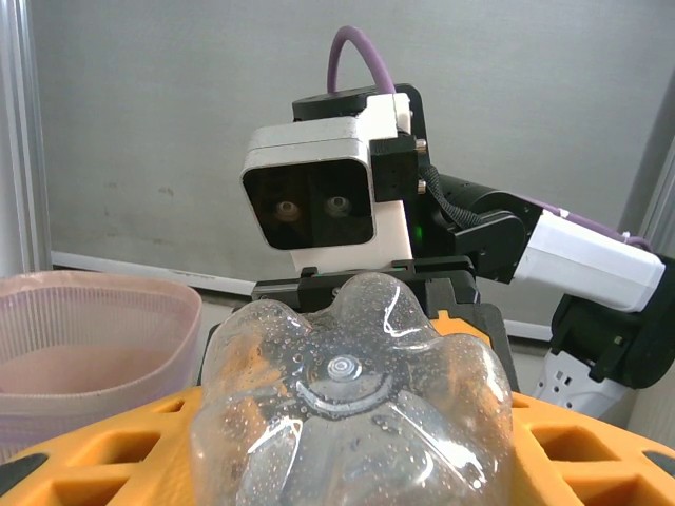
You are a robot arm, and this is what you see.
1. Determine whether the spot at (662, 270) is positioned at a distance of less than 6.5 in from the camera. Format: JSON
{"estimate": false}
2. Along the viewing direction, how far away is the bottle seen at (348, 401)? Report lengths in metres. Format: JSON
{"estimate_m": 0.060}
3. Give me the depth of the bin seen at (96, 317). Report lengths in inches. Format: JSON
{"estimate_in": 21.9}
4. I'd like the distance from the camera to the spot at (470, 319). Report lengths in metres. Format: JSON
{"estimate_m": 0.144}
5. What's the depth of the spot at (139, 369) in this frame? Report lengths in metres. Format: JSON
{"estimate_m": 0.579}
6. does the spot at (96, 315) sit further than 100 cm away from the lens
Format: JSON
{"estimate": false}
